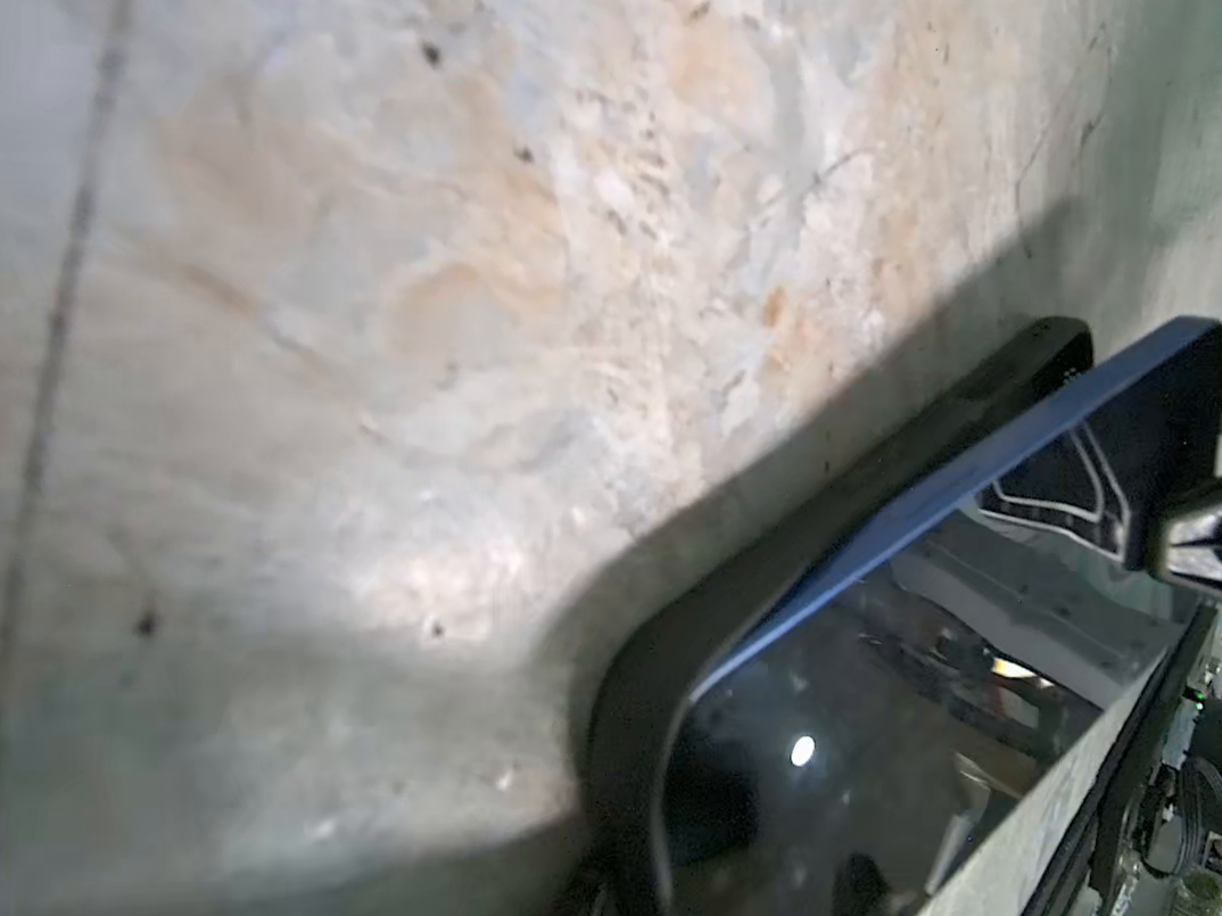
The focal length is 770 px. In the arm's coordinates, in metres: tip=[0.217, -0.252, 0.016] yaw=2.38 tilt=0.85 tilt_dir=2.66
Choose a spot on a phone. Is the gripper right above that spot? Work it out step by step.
Phone: at (830, 817)
Spot straight below the gripper: (718, 898)
Gap right in the image ≈ 0.018 m
Gap up in the image ≈ 0.001 m
Image right, in the arm's axes = (cos(yaw), sin(yaw)) = (cos(2.38), sin(2.38)) = (-0.724, 0.690)
Image up, in the arm's axes = (-sin(yaw), cos(yaw)) = (-0.690, -0.724)
Move = gap right * image right + gap up * image up = 0.018 * (-0.724, 0.690) + 0.001 * (-0.690, -0.724) = (-0.014, 0.012) m
Goal = tip + move = (0.217, -0.252) + (-0.014, 0.012) = (0.203, -0.240) m
Distance to move = sqrt((-0.014)^2 + 0.012^2) = 0.018 m
Lined up (within 0.02 m)? 0.018 < 0.02, so yes
